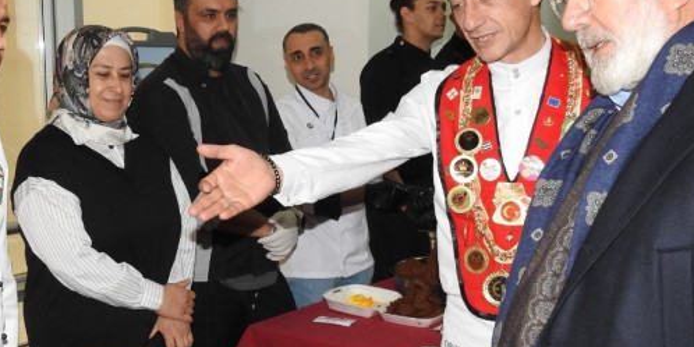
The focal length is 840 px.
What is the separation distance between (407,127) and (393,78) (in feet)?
8.50

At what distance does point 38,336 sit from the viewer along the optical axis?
8.09 ft

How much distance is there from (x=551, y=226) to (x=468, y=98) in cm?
97

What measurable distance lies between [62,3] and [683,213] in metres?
4.38

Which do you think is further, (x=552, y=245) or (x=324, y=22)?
(x=324, y=22)

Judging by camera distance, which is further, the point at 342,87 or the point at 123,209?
the point at 342,87

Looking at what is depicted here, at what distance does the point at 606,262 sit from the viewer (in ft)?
3.91

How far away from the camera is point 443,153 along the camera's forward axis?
2.28 meters

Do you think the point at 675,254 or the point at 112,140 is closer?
the point at 675,254

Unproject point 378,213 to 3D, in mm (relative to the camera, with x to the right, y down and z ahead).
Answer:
(180, 235, 4844)

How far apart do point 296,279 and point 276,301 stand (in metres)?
0.86

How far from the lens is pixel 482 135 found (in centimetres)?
223

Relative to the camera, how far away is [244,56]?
5969mm

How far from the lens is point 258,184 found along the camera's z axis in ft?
6.44

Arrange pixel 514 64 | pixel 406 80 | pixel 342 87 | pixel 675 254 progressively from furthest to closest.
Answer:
1. pixel 342 87
2. pixel 406 80
3. pixel 514 64
4. pixel 675 254

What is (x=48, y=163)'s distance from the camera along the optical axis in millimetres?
2482

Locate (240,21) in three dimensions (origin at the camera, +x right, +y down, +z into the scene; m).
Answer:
(-0.75, -1.06, 5.90)

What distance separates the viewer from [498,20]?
217 centimetres

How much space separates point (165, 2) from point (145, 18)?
0.22 meters

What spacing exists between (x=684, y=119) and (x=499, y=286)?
3.34ft

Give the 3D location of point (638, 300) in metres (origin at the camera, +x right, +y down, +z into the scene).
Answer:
(0.40, 0.17, 1.15)

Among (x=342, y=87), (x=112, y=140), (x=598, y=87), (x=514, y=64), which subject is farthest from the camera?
(x=342, y=87)

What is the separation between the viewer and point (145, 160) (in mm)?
2739
